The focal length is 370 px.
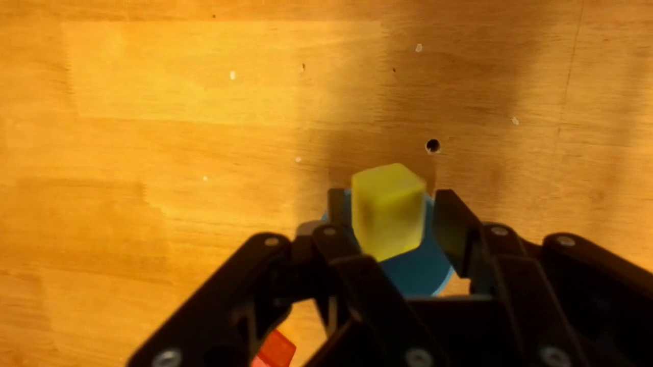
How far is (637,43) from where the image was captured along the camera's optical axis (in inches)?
9.05

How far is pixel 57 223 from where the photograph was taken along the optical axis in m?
0.344

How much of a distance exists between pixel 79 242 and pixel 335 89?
273 mm

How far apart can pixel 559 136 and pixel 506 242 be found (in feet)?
0.553

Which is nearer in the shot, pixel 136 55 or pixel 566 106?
pixel 566 106

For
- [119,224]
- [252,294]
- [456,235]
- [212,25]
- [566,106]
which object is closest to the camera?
[252,294]

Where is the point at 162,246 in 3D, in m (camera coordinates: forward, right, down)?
(0.327, -0.145, 0.054)

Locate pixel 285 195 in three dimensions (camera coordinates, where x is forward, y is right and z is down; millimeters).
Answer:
(293, -34, 8)

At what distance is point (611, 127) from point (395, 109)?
13.9 cm

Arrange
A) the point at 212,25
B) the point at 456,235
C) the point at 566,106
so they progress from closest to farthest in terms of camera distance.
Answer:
the point at 456,235 < the point at 566,106 < the point at 212,25

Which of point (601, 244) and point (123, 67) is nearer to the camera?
point (601, 244)

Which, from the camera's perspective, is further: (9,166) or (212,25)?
(9,166)

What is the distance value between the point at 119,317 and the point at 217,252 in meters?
0.130

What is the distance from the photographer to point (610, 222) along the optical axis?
25.3cm

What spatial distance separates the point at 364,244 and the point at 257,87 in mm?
166

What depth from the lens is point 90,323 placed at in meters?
0.363

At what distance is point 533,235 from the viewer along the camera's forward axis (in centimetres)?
26.2

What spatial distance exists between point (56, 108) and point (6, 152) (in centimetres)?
7.2

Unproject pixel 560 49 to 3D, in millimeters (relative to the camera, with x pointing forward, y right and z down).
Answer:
(238, 147, -87)

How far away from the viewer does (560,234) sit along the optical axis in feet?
0.402

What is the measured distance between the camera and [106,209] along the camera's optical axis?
33.0 cm

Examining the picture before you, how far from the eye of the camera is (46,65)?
31.1 cm

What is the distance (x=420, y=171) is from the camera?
268mm
